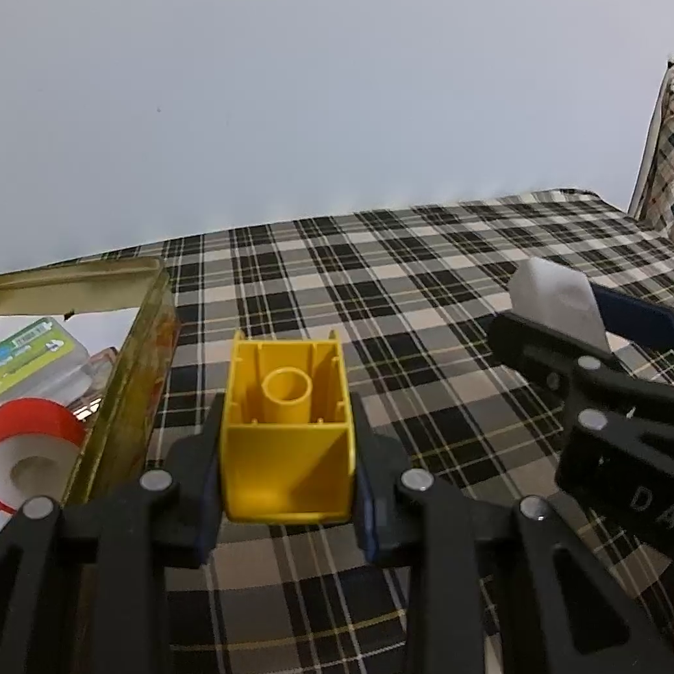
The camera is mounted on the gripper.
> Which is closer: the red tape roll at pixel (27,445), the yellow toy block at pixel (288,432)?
the yellow toy block
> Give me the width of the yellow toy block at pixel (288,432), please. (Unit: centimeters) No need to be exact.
approximately 3cm
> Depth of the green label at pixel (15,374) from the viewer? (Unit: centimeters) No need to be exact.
approximately 16cm
